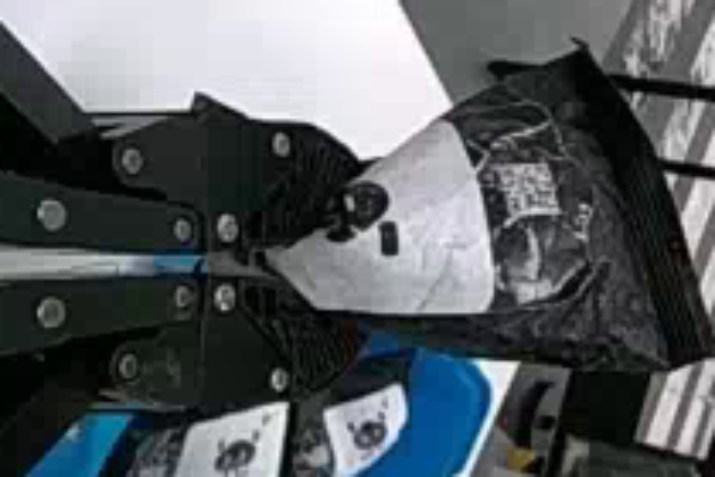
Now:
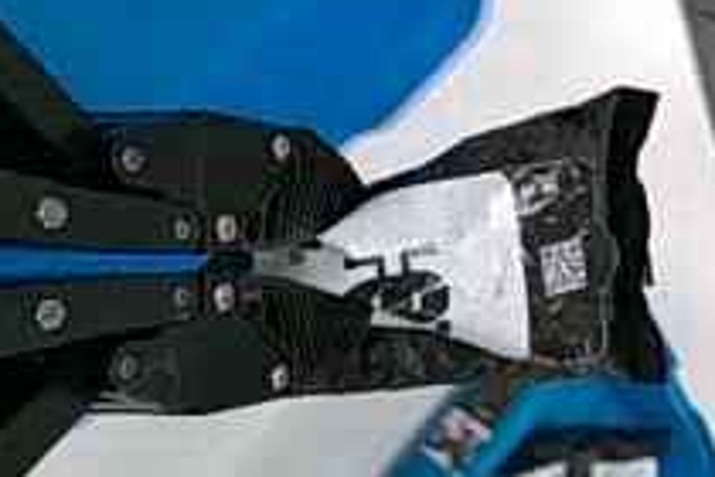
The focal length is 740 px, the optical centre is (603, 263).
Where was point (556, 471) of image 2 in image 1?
[261, 417]
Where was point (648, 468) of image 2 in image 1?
[395, 395]
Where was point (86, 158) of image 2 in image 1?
on the gripper
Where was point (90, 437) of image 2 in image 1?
out of view
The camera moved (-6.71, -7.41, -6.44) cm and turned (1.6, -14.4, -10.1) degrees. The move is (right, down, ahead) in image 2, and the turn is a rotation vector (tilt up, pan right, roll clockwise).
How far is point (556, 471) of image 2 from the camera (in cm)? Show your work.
Match in image 1: (261, 417)
Lens distortion: small
With the camera's turn undone = (261, 417) rotated by (-1.6, 14.4, 10.1) degrees = (444, 383)
Disparity in x = 444 - 556 = -112 px
Pixels from centre = 444 - 603 = -159 px
Depth = (focal length * move right - pixels from centre * move ahead) / disparity = (740 * (-6.71) - (-159) * (-6.44)) / (-112) = (-4965.4 - 1023.96) / (-112) = -5989.36 / (-112) = 53.5 cm
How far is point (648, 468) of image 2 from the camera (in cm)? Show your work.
Match in image 1: (395, 395)
Lens distortion: small
With the camera's turn undone = (395, 395) rotated by (-1.6, 14.4, 10.1) degrees = (564, 389)
Disparity in x = 564 - 648 = -84 px
Pixels from centre = 564 - 603 = -39 px
Depth = (focal length * move right - pixels from centre * move ahead) / disparity = (740 * (-6.71) - (-39) * (-6.44)) / (-84) = (-4965.4 - 251.16) / (-84) = -5216.56 / (-84) = 62.1 cm
